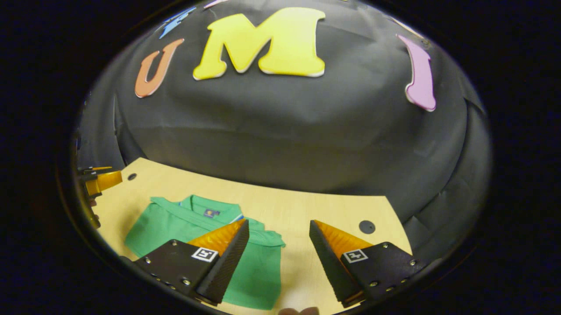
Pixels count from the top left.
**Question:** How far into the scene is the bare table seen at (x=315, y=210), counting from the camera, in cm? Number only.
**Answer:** 34.8

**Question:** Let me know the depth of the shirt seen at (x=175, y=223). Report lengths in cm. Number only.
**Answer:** 23.7

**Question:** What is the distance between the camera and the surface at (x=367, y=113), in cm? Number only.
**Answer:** 27.0

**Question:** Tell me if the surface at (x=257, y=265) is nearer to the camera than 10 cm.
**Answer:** no

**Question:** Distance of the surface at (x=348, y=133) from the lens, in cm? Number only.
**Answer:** 30.7

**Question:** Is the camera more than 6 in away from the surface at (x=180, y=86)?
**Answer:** yes

